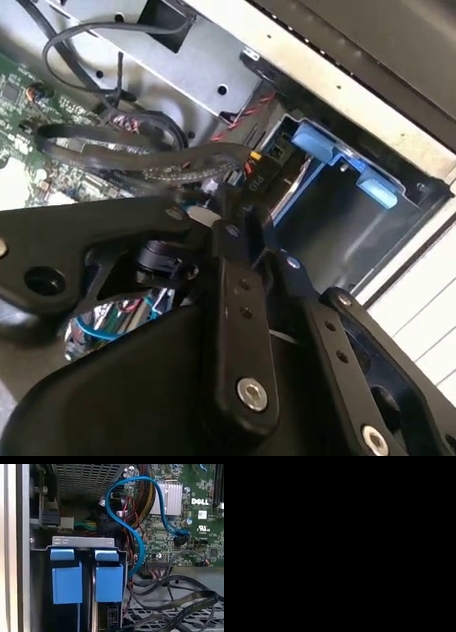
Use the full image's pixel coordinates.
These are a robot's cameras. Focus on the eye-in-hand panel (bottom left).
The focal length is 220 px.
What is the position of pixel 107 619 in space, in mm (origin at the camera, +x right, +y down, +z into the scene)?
(-3, 55, 164)

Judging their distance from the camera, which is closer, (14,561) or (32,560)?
(32,560)

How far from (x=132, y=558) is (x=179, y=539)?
115 millimetres

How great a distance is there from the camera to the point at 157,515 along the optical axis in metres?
0.308

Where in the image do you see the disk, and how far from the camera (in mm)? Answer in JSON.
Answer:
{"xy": [108, 578], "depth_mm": 158}

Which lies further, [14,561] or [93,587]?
[14,561]

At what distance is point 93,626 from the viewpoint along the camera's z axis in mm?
164

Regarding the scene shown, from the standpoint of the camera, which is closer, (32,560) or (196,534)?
(32,560)

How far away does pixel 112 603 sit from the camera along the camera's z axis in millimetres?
163

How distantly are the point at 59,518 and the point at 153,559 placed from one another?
0.572 feet

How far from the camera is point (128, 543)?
22.7 cm

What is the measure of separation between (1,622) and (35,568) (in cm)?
18.6

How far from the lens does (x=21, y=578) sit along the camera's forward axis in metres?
0.139

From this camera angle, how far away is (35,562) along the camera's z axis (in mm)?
150

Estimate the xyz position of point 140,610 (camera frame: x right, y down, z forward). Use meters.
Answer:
(0.038, 0.084, 0.289)

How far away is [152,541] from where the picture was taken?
30.9 cm

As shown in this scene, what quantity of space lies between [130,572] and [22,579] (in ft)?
0.341

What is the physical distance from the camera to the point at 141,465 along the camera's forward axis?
0.233m
